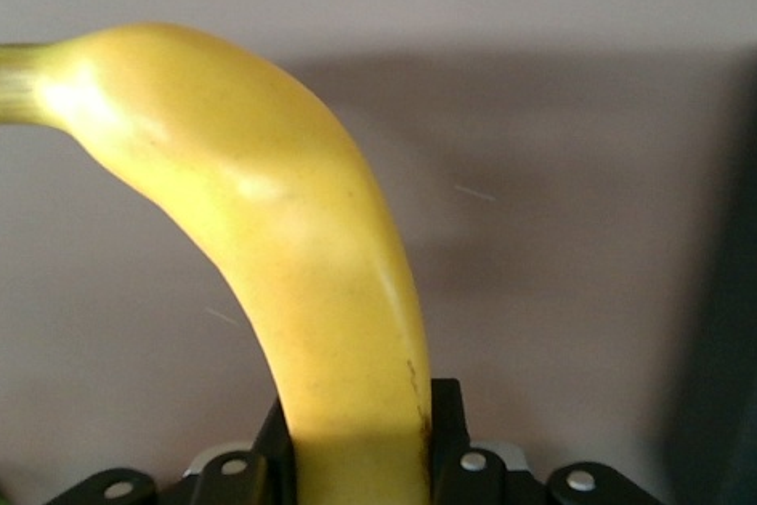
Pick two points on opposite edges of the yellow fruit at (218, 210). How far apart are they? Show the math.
True size ≈ 11.2 cm
Endpoints: (85, 35), (427, 483)
Size in pixels = √((427 − 85)² + (483 − 35)²) = 564 px
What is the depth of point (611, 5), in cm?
25.9
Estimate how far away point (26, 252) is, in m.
0.315
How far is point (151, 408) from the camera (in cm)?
34.3
